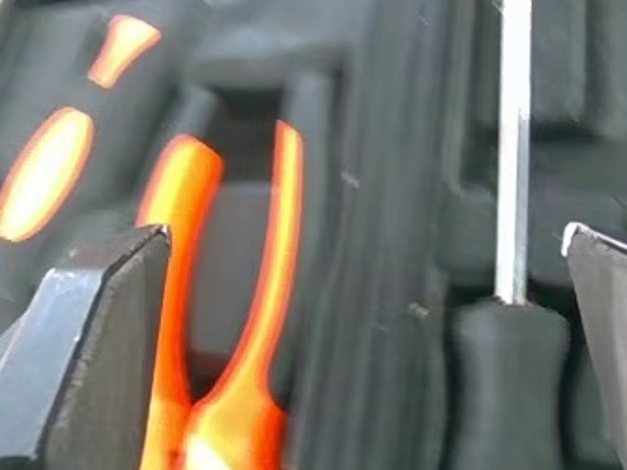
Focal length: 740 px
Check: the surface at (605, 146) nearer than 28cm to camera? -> Yes.
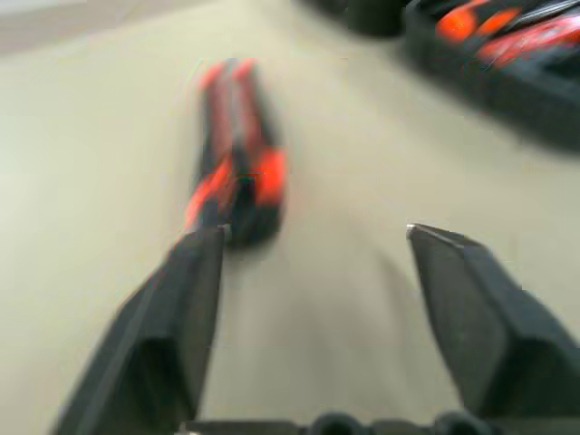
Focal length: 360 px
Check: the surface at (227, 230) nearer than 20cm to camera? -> Yes.
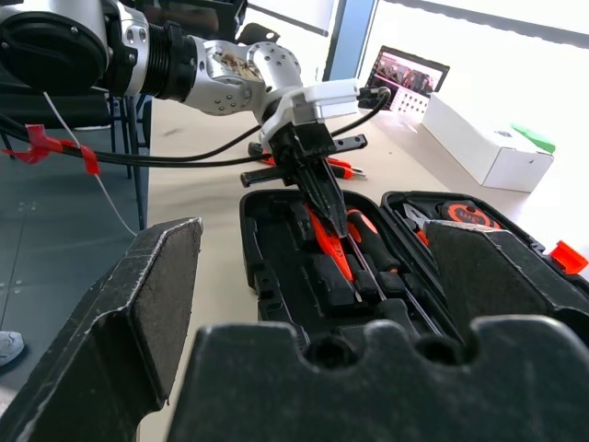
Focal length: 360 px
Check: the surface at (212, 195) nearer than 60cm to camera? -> Yes.
